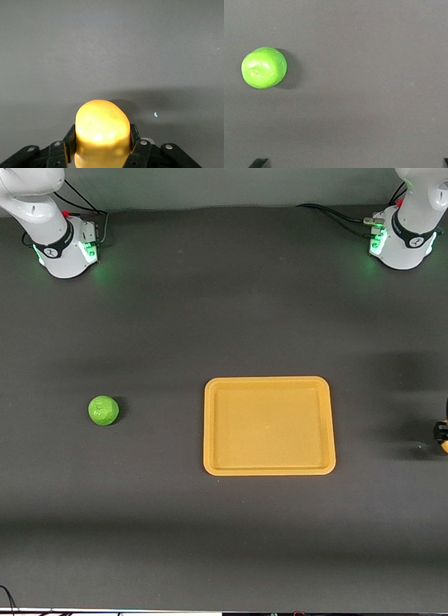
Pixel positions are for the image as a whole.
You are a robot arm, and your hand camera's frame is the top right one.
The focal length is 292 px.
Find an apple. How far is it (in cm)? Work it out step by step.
Location: (264, 67)
Edges: (243, 78), (285, 57)
Apparent span = √((285 - 243)² + (78 - 57)²) = 47 px
Physical span ≈ 8.3 cm
Distance from the camera = focal length · physical span / apparent span = 292 · 8.3 / 47 = 51.6 cm
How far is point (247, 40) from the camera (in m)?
0.572
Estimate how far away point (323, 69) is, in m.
0.580
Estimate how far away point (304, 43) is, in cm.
57.1
